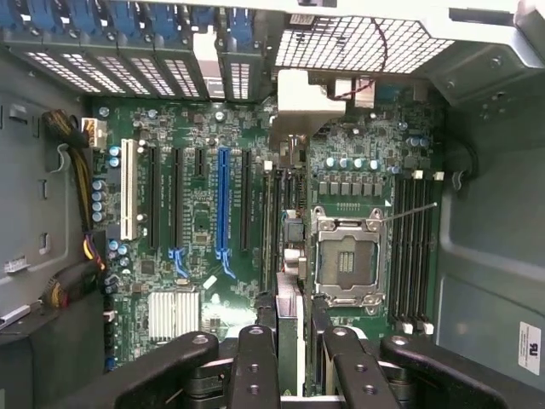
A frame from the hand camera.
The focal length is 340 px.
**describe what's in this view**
A black gripper reaches into an open grey computer case with a green motherboard, several expansion slots, a silver chip socket and some bundled cables.

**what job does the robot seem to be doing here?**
Working on computer hardware, possibly fitting a part

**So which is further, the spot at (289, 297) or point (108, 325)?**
That's point (108, 325).

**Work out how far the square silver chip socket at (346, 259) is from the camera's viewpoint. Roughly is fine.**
Roughly 31 cm from the viewpoint.

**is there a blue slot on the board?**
Yes, there's a long blue slot on the green board.

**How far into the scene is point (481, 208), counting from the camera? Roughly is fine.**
It's about 27 cm away.

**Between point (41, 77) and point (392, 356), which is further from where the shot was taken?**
Point (41, 77), by depth.

